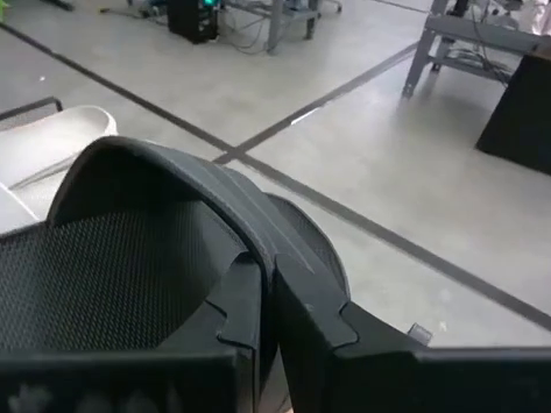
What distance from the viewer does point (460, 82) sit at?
3.084 meters

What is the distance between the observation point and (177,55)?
306.0 centimetres

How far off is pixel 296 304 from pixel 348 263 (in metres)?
1.574

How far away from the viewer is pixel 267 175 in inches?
78.39

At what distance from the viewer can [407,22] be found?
4012 mm

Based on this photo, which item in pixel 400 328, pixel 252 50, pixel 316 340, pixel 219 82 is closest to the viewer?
pixel 316 340

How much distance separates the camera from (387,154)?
88.81 inches

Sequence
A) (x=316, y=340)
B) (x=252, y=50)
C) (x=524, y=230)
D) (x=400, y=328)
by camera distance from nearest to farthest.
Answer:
1. (x=316, y=340)
2. (x=400, y=328)
3. (x=524, y=230)
4. (x=252, y=50)

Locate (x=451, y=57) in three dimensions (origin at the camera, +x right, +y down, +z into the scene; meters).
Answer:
(1.190, -1.017, 2.693)

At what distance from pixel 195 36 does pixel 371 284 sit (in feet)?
8.748

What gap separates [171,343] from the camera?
6.0 centimetres

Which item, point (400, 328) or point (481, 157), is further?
point (481, 157)

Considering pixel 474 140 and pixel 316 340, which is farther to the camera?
pixel 474 140

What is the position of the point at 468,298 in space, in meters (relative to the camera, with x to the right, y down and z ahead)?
(0.743, 0.356, 1.543)

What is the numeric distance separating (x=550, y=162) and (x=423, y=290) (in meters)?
1.243

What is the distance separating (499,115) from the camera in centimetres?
222.3

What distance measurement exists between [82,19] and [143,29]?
28.11 inches

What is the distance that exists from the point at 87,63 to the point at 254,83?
1331mm

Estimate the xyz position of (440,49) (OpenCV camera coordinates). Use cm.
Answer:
(113.0, -108.3, 271.4)

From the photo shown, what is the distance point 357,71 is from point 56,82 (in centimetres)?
227.3

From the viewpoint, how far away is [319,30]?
369.8 centimetres

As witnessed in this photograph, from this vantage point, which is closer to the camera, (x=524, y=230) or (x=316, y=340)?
(x=316, y=340)

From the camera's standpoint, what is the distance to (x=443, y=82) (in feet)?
10.040
